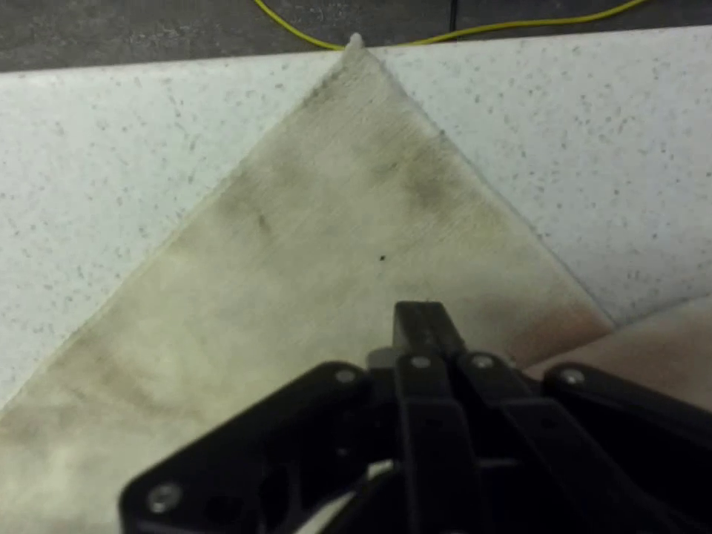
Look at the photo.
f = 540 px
how much further is the point at (x=143, y=52) than the cloth @ (x=707, y=355) from the cam
In centimetres, please.
81.8cm
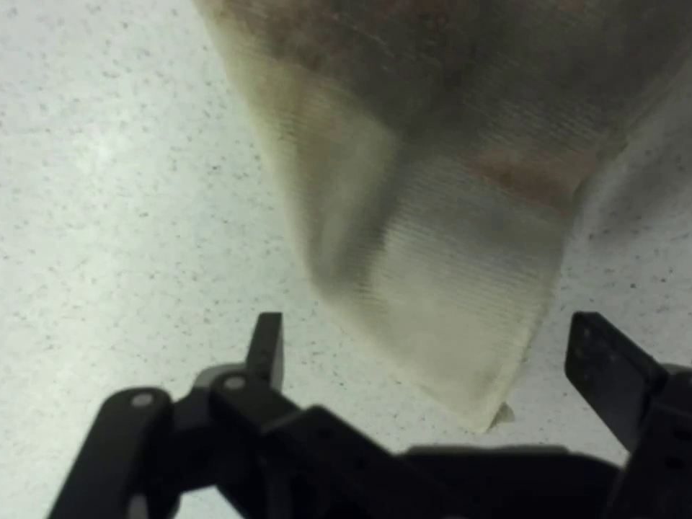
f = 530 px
how much further is the point at (x=55, y=476) than the cloth @ (x=456, y=217) from the cam
In centimetres, please.
8.2cm
